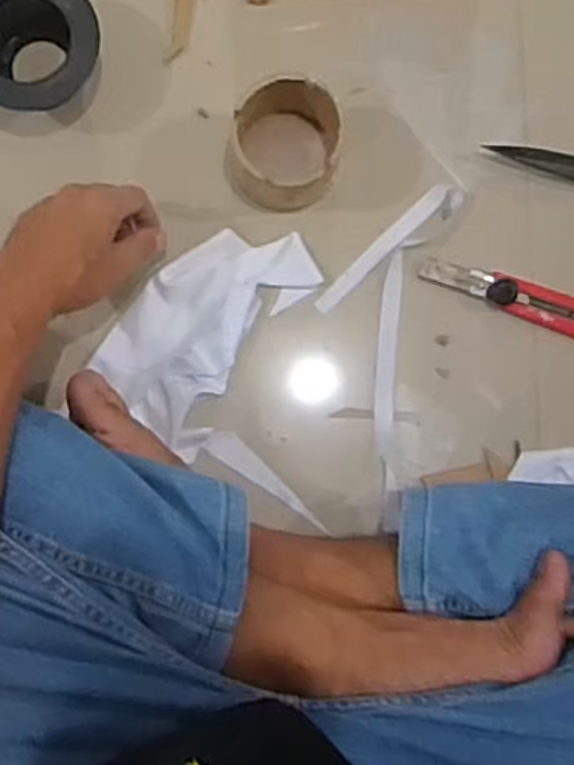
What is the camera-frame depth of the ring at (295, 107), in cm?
64.0
